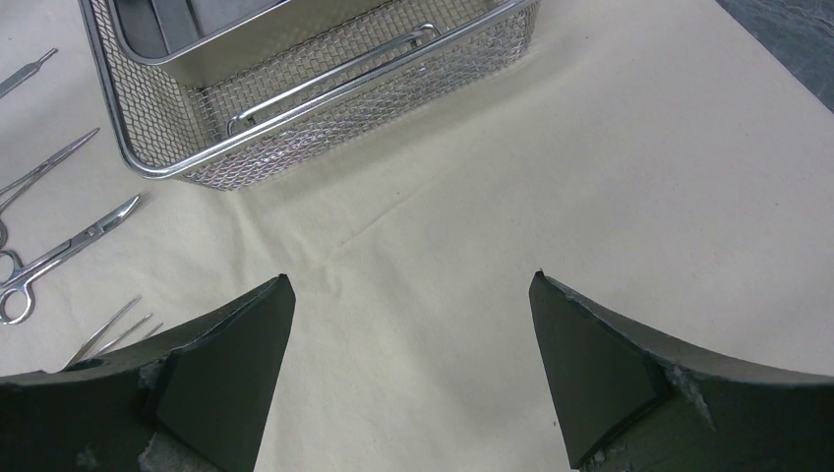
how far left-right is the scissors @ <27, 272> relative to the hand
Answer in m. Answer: From here, 0.278 m to the left.
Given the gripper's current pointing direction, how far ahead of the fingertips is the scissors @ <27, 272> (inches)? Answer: Estimated 3.6 in.
